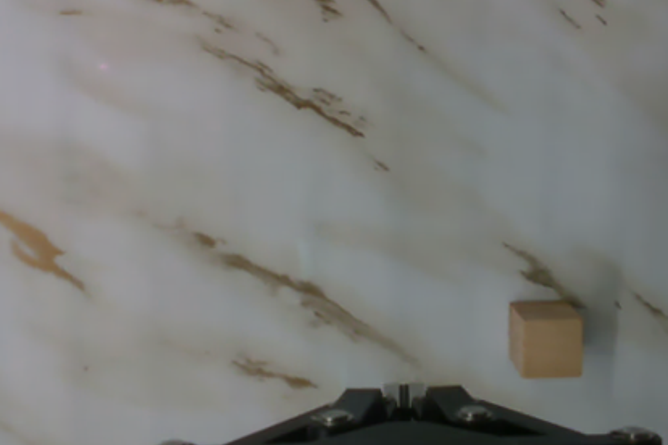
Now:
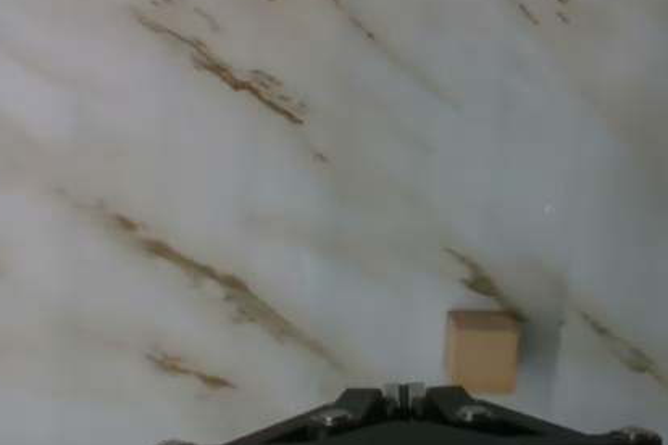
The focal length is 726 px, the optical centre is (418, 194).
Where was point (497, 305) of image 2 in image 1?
[556, 294]
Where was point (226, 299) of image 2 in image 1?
[303, 304]
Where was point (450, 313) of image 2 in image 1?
[513, 304]
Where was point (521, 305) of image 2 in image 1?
[577, 292]
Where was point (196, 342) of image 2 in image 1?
[275, 347]
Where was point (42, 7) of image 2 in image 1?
[112, 41]
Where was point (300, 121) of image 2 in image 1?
[361, 134]
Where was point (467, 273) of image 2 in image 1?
[525, 265]
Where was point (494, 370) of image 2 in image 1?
[560, 355]
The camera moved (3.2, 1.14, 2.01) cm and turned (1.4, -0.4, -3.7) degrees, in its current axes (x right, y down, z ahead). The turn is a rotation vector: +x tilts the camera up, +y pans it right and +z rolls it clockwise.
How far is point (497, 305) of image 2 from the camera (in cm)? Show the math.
In image 1: (556, 294)
Lens distortion: small
With the camera's turn undone = (556, 294) rotated by (-1.4, 0.4, 3.7) degrees = (554, 321)
Shift in x = 554 - 497 = 57 px
Pixels from centre = 554 - 418 = 136 px
Depth = (focal length × move right - pixels from centre × move ahead) / shift = (726 × 3.2 - 136 × 2.01) / 57 = (2323.2 - 273.36) / 57 = 2049.84 / 57 = 36.0 cm
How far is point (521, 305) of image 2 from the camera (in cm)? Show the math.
In image 1: (577, 292)
Lens distortion: small
With the camera's turn undone = (577, 292) rotated by (-1.4, 0.4, 3.7) degrees = (576, 321)
Shift in x = 576 - 521 = 55 px
Pixels from centre = 576 - 418 = 158 px
Depth = (focal length × move right - pixels from centre × move ahead) / shift = (726 × 3.2 - 158 × 2.01) / 55 = (2323.2 - 317.58) / 55 = 2005.62 / 55 = 36.5 cm
